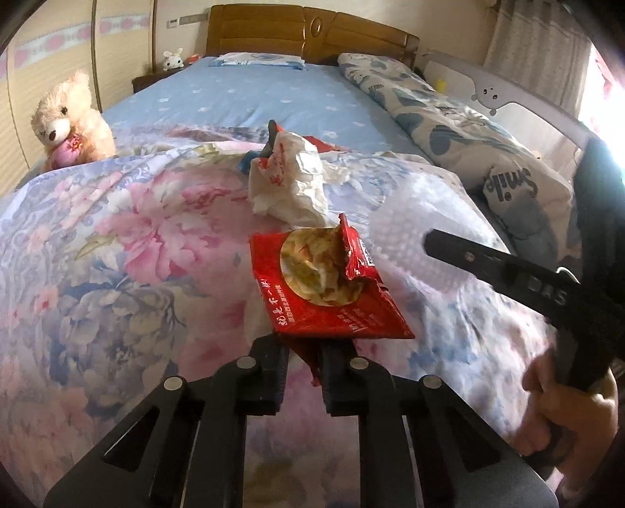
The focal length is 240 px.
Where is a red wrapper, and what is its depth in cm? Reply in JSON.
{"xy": [361, 309], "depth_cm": 10.2}
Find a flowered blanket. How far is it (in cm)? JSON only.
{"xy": [127, 283], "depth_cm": 13.8}
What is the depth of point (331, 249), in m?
0.12
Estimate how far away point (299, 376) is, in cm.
12.0
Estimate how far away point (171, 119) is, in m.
0.51
